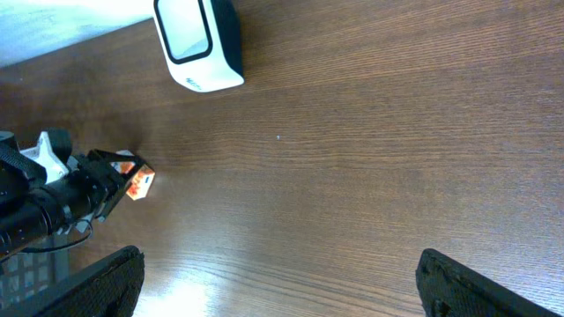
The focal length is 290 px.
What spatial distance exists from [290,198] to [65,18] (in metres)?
0.506

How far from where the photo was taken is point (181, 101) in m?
0.455

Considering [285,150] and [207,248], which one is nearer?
[285,150]

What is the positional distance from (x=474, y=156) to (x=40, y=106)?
0.831 metres

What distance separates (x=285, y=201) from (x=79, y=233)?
1.556ft

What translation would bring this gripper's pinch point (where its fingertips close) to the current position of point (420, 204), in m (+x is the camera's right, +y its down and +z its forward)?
(0.152, 0.016, 0.211)

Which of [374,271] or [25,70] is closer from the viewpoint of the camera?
[374,271]

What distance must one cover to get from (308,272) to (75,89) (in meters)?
0.583

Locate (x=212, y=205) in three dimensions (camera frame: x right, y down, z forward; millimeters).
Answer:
(-100, 72, 429)

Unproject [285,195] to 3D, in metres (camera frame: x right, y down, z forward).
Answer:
(0.007, 0.049, 0.376)

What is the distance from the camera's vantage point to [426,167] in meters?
0.303

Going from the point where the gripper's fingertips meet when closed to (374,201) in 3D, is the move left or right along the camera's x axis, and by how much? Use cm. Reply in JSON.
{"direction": "right", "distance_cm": 10.9}

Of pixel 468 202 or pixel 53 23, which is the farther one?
pixel 53 23

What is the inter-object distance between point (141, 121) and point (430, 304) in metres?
0.511

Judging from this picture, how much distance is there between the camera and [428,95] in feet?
0.990

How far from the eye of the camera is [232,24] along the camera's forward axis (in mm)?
372

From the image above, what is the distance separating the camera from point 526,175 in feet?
0.873

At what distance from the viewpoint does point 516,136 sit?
26.9 centimetres

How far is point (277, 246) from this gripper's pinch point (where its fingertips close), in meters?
0.300

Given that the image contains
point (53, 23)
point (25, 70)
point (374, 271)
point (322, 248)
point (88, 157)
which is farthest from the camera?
point (25, 70)

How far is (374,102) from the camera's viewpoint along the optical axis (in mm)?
326

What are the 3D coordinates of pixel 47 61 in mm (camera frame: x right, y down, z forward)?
(-516, -214, 629)

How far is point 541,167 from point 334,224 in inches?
8.21

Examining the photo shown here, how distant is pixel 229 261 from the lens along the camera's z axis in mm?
417

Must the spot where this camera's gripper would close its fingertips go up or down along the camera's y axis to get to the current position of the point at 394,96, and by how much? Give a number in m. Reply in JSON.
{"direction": "up", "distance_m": 0.103}

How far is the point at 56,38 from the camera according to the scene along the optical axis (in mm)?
567

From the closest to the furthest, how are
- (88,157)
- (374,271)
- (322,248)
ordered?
(374,271) < (322,248) < (88,157)
